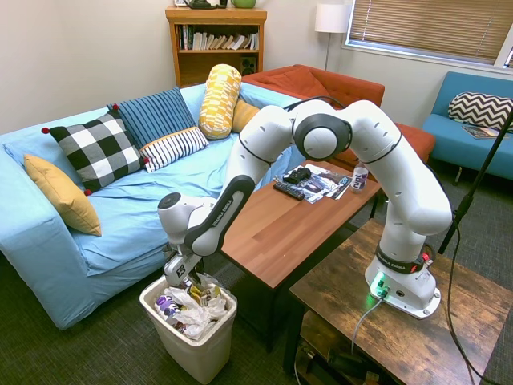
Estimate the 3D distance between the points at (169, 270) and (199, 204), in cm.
21.2
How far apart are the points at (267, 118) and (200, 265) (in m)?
0.549
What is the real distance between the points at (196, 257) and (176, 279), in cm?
9.5
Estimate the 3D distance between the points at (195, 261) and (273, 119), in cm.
52.0
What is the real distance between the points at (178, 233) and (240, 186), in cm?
25.2
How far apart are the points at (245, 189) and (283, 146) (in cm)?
13.8
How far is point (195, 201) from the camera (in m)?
0.873
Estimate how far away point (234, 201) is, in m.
0.768
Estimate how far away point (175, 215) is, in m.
0.850
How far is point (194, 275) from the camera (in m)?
1.013
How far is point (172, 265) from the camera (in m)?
0.907
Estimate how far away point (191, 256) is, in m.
0.972
